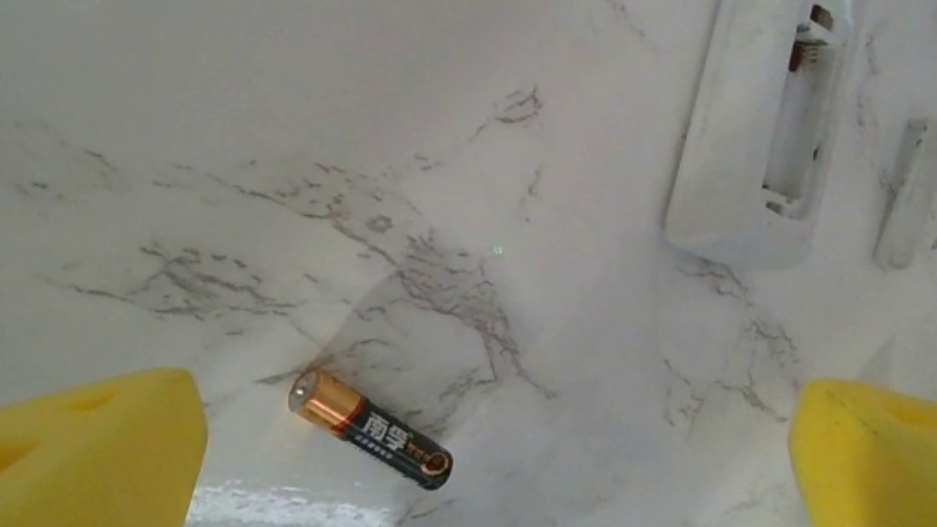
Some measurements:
With respect to the fingertips, the small white strip shows up on the right side of the frame.
The way the remote control must go, vertically in the frame, to land at the small white strip is down.
Direction to move the gripper sideways, away from the remote control: left.
